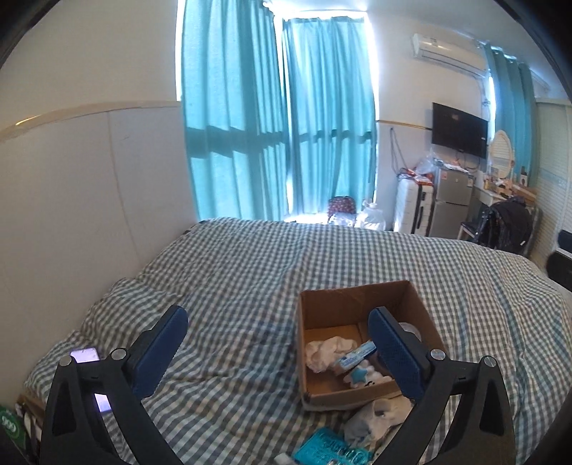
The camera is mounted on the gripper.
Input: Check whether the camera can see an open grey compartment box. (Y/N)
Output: N
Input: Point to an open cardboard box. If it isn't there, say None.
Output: (351, 297)
